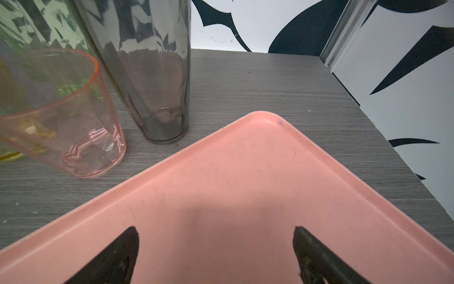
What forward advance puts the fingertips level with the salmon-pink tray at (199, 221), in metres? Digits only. 0.041
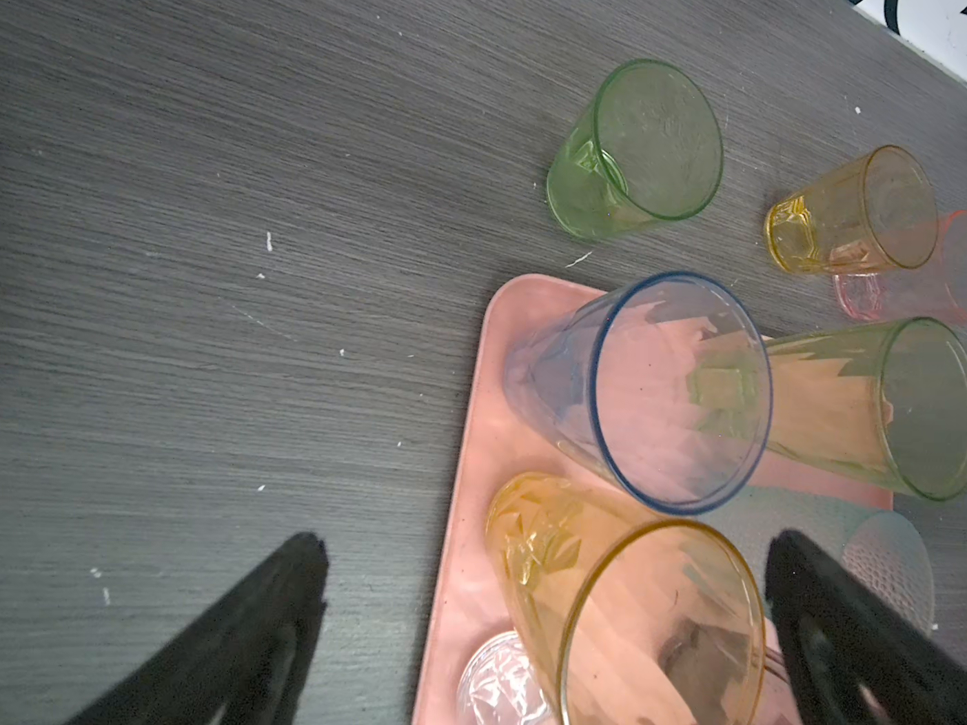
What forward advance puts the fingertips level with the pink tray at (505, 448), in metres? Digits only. 0.154
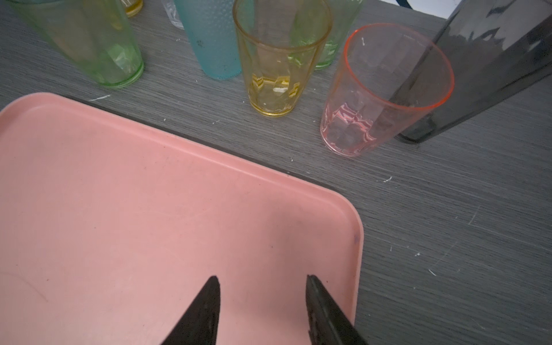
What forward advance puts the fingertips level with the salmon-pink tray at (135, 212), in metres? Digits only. 0.087
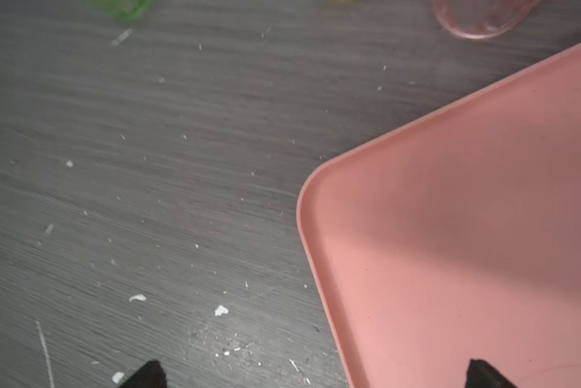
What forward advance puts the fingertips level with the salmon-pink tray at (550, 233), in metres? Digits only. 0.089
